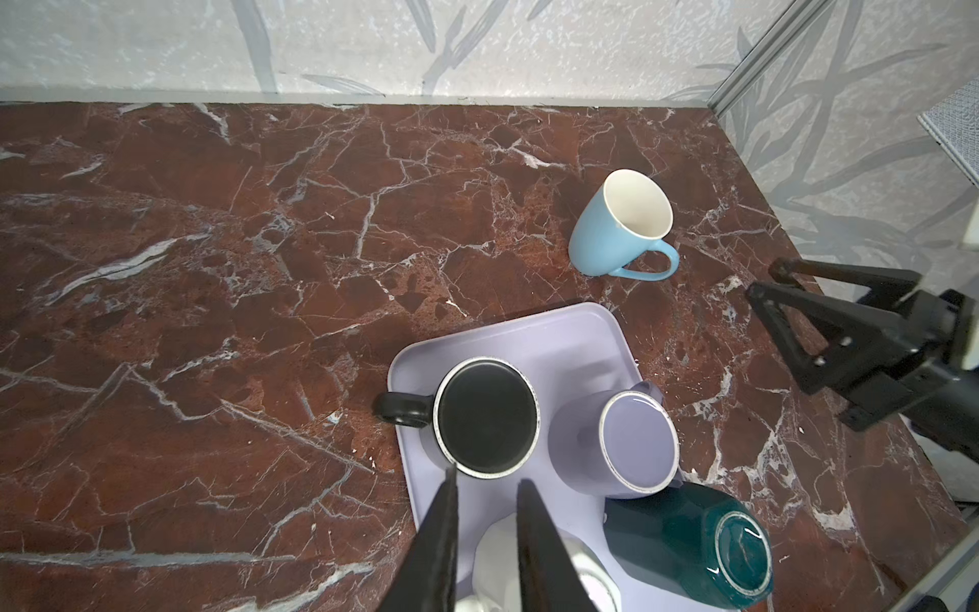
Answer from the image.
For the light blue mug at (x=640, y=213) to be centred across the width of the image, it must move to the left.
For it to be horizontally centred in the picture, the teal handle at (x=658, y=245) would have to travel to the left.
